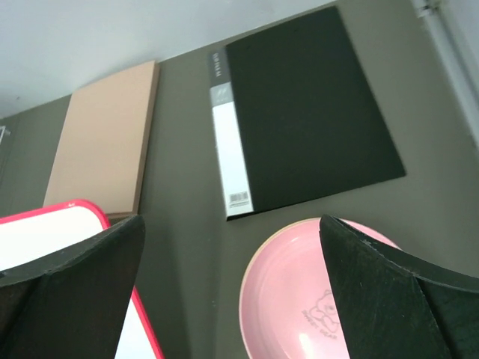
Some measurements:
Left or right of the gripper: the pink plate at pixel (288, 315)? Horizontally, the pink plate is offset from the gripper to the right.
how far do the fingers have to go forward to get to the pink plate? The remaining forward travel before the fingers are even with the pink plate is 19 mm.
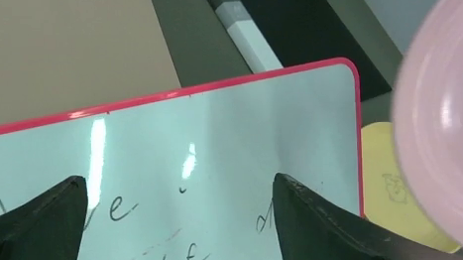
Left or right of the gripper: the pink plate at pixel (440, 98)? Horizontally, the pink plate is offset from the gripper to the right.
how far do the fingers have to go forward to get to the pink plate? The remaining forward travel before the fingers are even with the pink plate is 70 mm.
